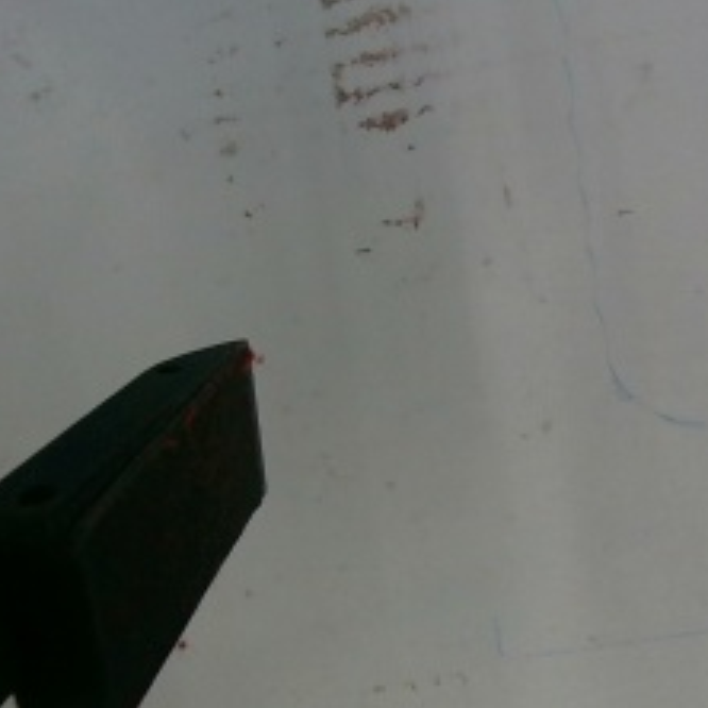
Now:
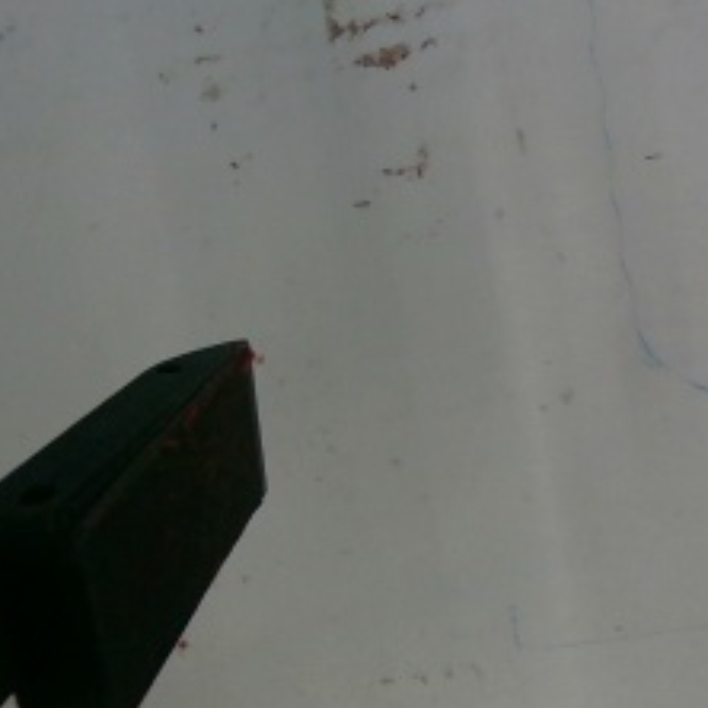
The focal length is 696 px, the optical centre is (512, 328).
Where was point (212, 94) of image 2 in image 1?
[229, 150]
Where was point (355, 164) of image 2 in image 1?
[358, 214]
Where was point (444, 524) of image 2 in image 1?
[434, 542]
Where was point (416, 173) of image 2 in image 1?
[412, 224]
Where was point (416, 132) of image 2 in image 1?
[413, 187]
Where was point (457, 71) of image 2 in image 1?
[451, 134]
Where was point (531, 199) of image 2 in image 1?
[515, 248]
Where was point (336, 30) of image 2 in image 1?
[342, 96]
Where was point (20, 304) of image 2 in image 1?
[46, 337]
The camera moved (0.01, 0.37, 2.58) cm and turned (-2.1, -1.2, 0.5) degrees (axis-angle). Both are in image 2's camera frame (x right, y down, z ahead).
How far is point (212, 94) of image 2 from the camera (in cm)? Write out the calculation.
In image 1: (229, 150)
Lens distortion: small
With the camera's turn undone = (229, 150) rotated by (2.1, 1.2, -0.5) degrees = (241, 127)
Parallax in y = 127 - 94 = 33 px
Pixels from centre = 127 - 328 = -201 px
Depth = (focal length * move down - pixels from centre * move ahead) / parallax = (696 * 0.37 - (-201) * 2.58) / 33 = (257.52 - (-518.58)) / 33 = 776.1 / 33 = 23.5 cm
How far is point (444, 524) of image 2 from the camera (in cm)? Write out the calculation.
In image 1: (434, 542)
Lens distortion: small
With the camera's turn undone = (434, 542) rotated by (2.1, 1.2, -0.5) degrees = (451, 515)
Parallax in y = 515 - 524 = -9 px, too small to triangulate
Estimated depth ~ 24.4 cm
